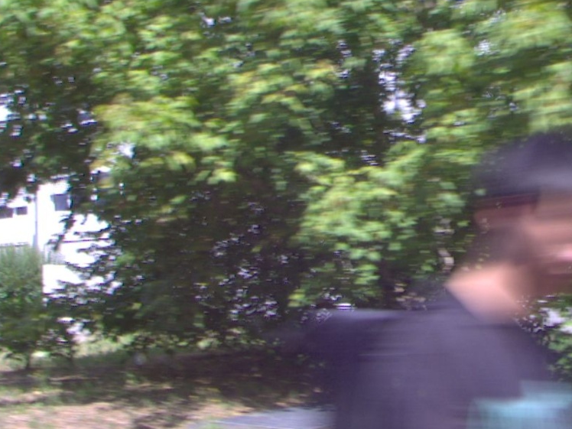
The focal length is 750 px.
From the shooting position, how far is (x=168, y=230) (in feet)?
19.0

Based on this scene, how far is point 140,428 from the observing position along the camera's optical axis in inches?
173

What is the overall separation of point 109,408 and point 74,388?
114 cm

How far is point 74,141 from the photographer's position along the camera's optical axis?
7429 millimetres

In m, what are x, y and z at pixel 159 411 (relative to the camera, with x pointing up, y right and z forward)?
(-1.26, -0.83, 4.98)

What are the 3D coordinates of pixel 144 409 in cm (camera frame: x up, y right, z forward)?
(-126, -93, 502)

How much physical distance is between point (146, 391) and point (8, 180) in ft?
7.71

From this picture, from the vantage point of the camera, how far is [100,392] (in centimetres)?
597

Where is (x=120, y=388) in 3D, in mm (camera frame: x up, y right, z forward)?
(-1307, -1267, 5869)

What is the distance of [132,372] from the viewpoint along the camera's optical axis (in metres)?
7.46

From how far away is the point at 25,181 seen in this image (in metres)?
7.20

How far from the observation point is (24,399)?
5.68 m

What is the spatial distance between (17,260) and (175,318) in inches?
674

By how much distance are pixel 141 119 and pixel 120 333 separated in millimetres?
3765

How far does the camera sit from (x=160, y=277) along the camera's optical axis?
619 cm

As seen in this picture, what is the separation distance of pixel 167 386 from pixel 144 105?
3.10 metres

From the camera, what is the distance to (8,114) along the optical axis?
6019mm

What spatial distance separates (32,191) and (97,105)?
4276 millimetres
